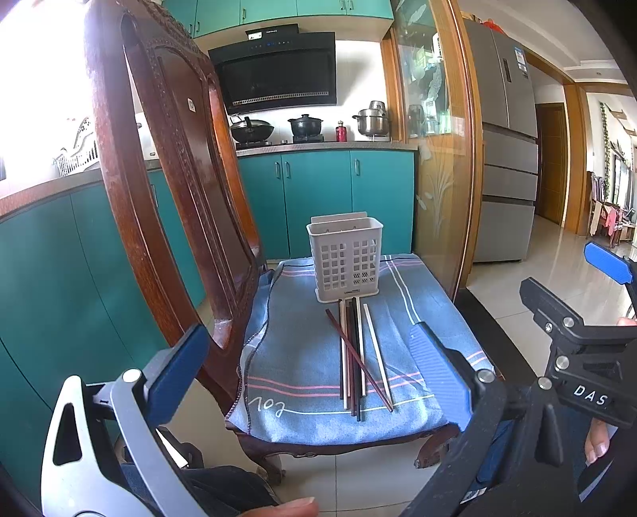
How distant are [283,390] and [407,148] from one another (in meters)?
1.507

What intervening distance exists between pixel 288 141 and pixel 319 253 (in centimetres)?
161.5

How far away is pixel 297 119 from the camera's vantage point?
1499 mm

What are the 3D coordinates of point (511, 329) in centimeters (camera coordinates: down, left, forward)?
(36.0, -100.1, 85.3)

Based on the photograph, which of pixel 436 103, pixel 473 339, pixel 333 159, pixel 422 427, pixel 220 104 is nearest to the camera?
pixel 422 427

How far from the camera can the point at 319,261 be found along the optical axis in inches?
18.54

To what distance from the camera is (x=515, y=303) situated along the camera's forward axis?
1.018 metres

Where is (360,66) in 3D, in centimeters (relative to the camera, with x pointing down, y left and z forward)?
(-157.8, -43.3, 153.6)

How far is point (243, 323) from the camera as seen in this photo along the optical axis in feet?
1.150

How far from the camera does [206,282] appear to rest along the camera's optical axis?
0.311 metres

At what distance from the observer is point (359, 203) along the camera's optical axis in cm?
150.2

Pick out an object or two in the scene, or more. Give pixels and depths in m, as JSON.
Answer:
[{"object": "blue striped cloth", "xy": [303, 358], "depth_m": 0.364}, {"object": "white perforated plastic holder", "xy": [344, 259], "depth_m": 0.474}]

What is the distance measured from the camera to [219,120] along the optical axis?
451 mm

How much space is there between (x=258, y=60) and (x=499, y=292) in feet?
7.285

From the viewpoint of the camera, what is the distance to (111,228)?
1.985 feet

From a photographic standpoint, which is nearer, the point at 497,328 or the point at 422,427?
the point at 422,427

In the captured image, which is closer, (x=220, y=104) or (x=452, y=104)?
(x=220, y=104)

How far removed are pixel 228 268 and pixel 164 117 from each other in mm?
234
